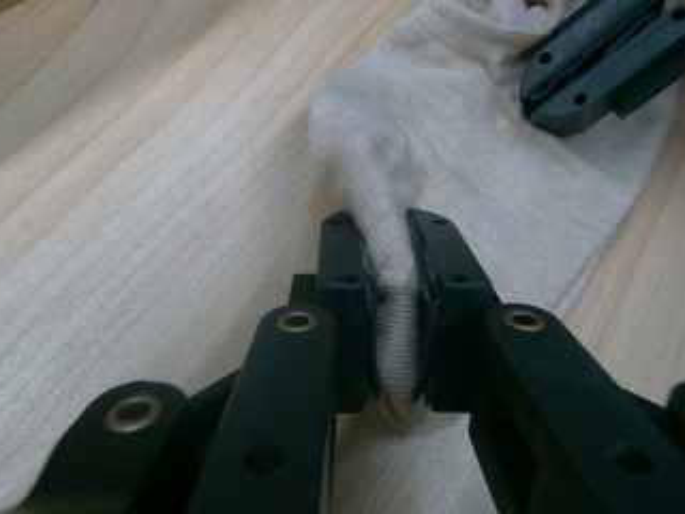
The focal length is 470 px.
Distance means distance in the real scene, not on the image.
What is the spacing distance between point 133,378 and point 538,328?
0.079 metres

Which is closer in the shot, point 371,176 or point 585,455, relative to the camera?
point 585,455

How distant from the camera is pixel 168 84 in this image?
0.129 metres

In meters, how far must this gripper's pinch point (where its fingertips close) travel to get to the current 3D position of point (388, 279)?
0.021

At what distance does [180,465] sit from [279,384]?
1.6 centimetres

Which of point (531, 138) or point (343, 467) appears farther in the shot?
point (531, 138)

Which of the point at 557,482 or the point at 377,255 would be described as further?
the point at 377,255

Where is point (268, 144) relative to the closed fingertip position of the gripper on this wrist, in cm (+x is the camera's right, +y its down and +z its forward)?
(-3.2, -3.2, 1.5)

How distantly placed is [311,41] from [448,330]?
0.353 feet

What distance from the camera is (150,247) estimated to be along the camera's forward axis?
109 millimetres

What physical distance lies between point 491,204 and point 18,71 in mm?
128

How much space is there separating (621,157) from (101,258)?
0.150 meters

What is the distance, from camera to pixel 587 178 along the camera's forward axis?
0.128 metres

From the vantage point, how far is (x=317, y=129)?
10.9 cm

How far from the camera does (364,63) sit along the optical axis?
0.434ft

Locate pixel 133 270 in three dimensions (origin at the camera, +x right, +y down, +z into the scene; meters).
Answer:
(-0.047, 0.003, 0.106)

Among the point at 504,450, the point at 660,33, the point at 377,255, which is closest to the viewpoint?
the point at 504,450

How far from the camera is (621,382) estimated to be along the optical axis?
0.114 meters

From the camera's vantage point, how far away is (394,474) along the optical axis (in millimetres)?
97

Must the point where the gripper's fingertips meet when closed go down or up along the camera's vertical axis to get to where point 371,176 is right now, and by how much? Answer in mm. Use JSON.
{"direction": "up", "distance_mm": 19}

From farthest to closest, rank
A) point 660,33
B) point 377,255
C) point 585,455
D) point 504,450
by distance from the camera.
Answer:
point 660,33 → point 377,255 → point 504,450 → point 585,455

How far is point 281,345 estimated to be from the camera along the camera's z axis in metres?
0.068

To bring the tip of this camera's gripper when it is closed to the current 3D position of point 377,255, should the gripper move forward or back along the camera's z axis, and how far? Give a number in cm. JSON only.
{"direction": "back", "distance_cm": 1.8}

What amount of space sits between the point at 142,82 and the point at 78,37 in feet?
0.077

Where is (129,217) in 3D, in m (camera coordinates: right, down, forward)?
(-0.051, -0.009, 0.111)

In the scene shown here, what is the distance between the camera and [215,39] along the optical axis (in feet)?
0.454

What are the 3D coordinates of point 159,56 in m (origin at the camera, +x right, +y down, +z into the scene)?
(-0.052, -0.057, 0.132)
